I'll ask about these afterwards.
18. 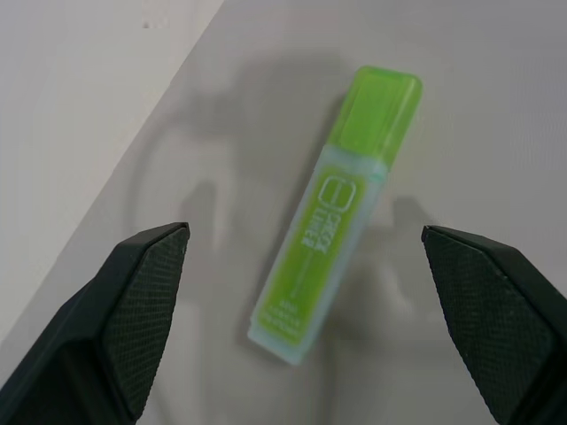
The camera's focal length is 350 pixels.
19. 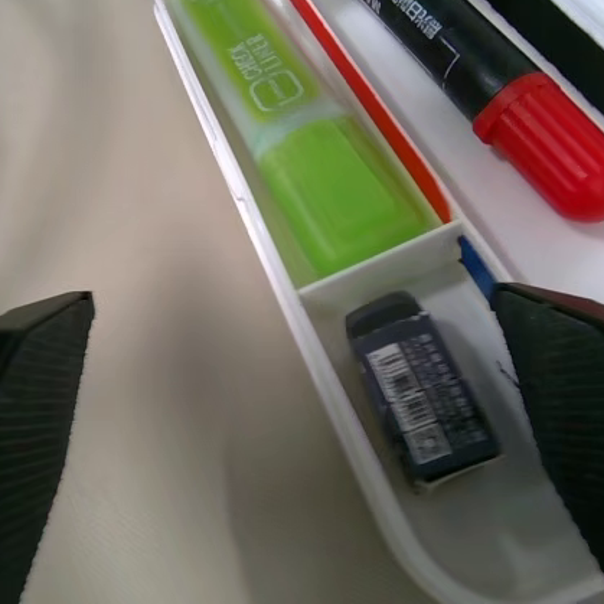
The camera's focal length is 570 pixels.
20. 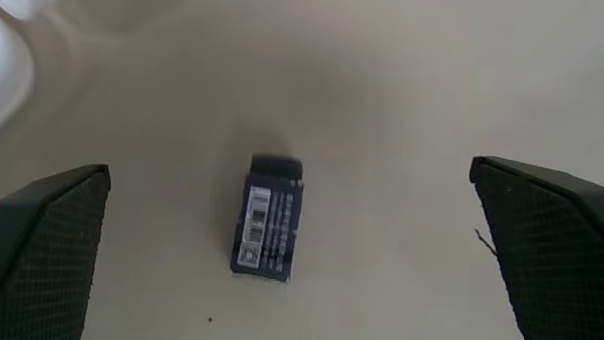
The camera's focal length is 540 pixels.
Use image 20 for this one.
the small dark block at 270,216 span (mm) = 33
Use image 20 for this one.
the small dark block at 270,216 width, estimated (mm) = 15
